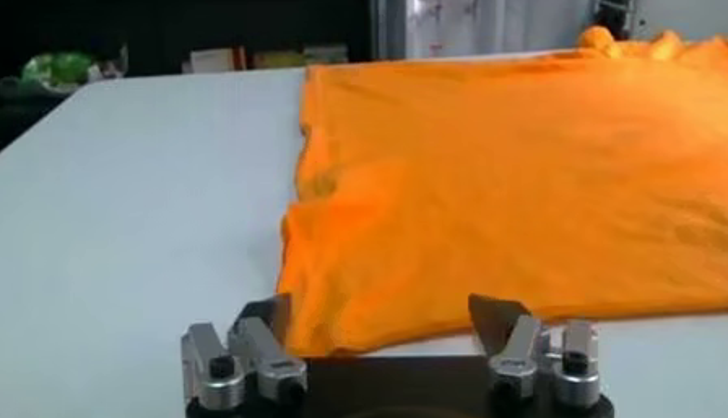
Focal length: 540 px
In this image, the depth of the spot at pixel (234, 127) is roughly 18.5 in.
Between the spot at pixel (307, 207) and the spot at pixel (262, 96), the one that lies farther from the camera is the spot at pixel (262, 96).
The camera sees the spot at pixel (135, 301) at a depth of 10.4 in.
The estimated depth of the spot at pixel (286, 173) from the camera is 15.2 in.
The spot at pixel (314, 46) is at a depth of 71.3 in.
